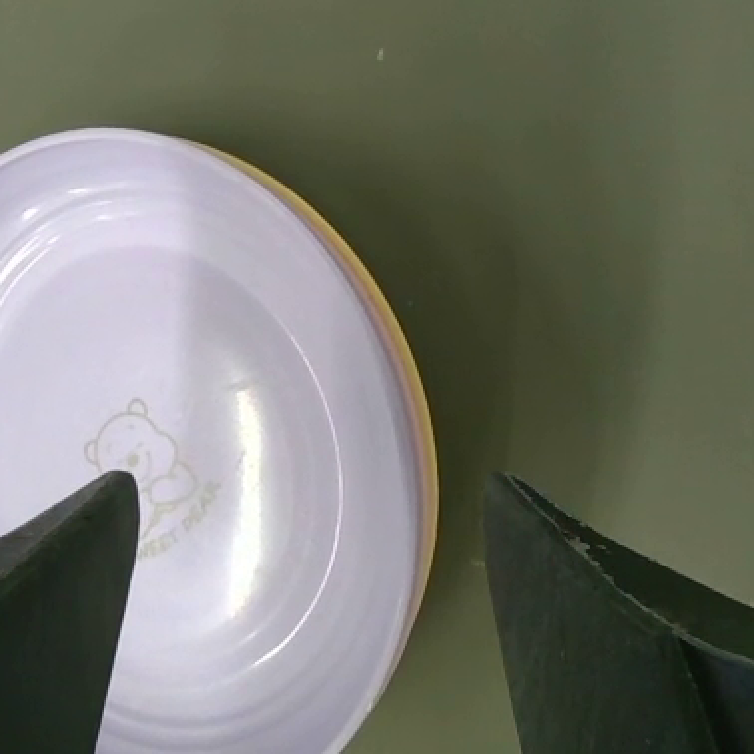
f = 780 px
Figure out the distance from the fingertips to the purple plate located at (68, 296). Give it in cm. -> 13.1 centimeters
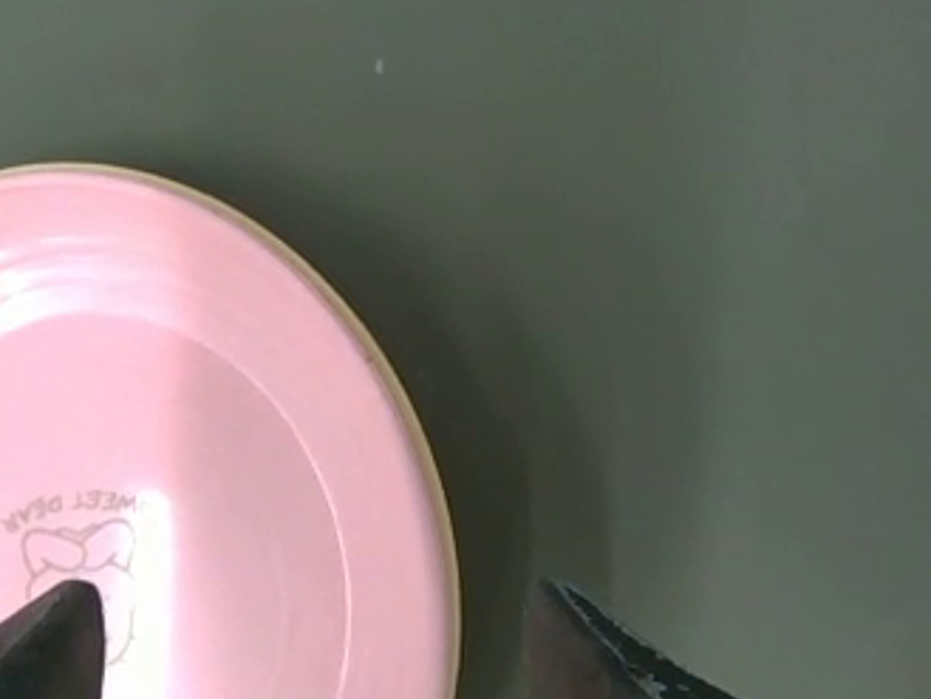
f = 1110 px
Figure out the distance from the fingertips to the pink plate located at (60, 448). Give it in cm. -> 13.9 centimeters
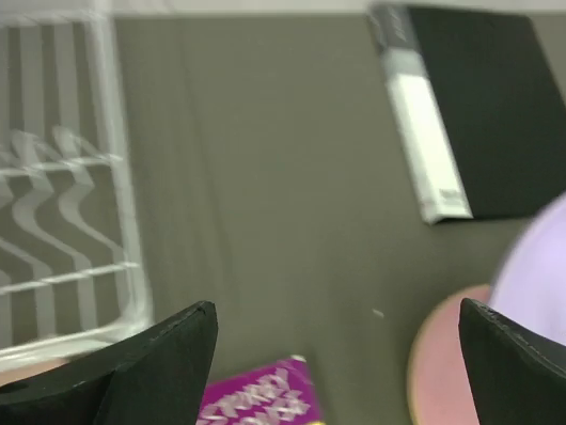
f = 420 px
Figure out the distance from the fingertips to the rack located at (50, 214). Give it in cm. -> 34.8 centimeters
